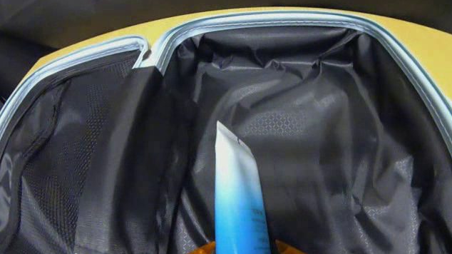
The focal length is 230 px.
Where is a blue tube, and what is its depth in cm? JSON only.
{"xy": [242, 238], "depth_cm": 11.9}
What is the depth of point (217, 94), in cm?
21.2
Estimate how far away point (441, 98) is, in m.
0.121
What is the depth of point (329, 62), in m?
0.227
